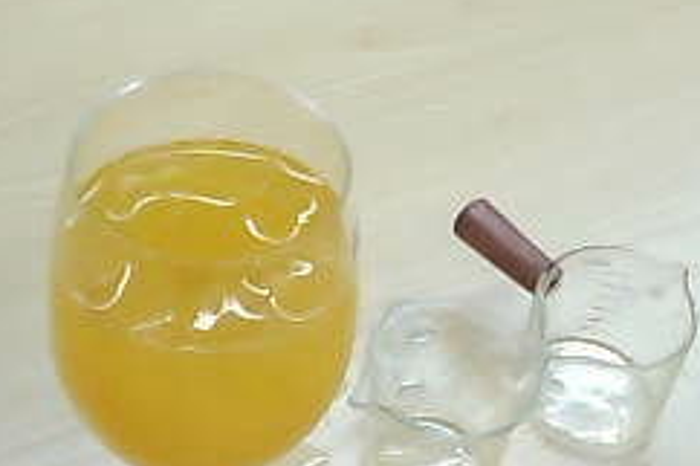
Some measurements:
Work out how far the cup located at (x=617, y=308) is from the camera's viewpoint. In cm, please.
Approximately 55.3 cm.
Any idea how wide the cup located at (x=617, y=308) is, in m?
0.059 m wide.
